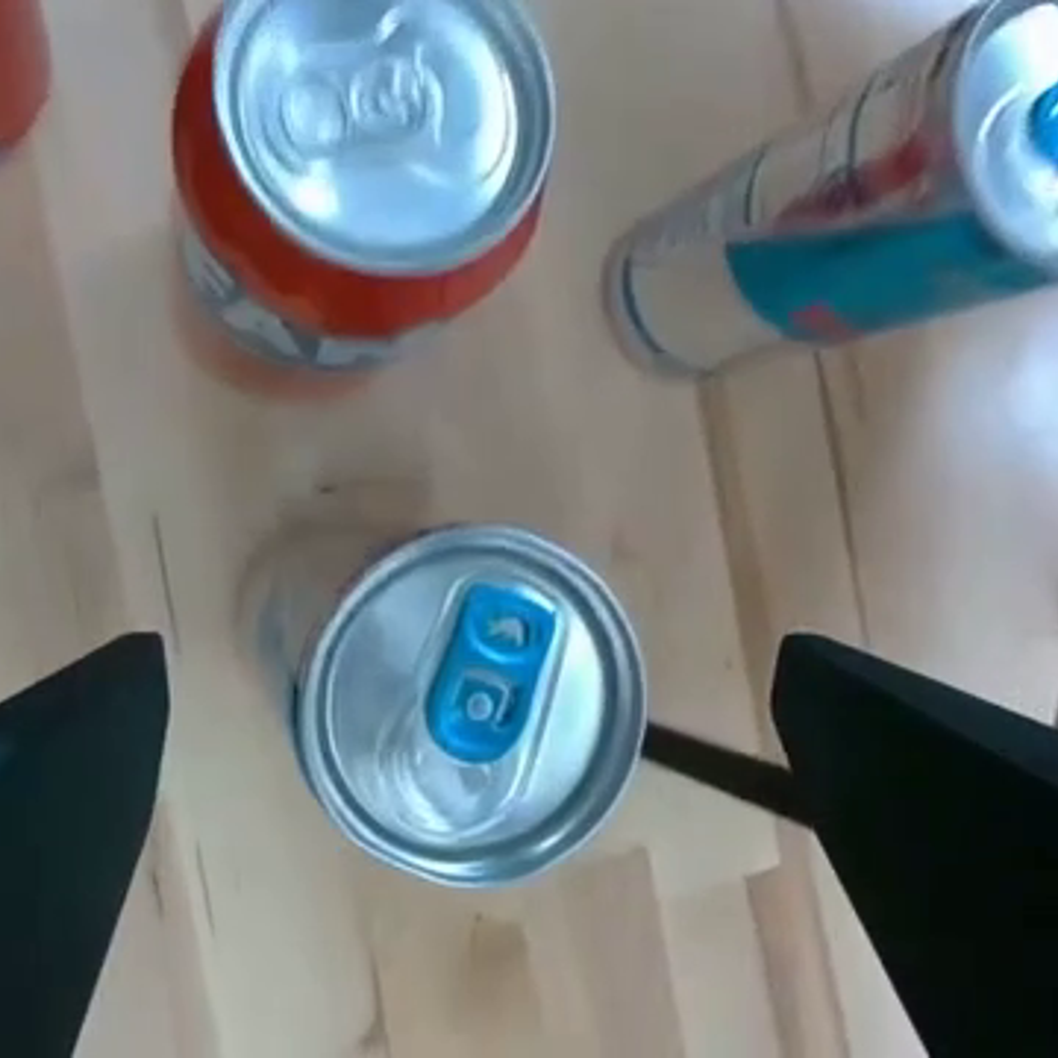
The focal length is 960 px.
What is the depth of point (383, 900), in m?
0.27
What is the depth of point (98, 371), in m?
0.25
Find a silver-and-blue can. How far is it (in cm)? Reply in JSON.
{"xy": [471, 700], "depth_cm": 13.6}
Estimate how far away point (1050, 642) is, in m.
0.32
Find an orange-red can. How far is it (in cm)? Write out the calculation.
Location: (362, 177)
Edge pixels: (177, 185), (545, 185)
Apparent size = 545 - 177 = 368 px
Real size ~ 5.9 cm
Depth = focal length * real size / apparent size = 960 * 5.9 / 368 = 15.4 cm
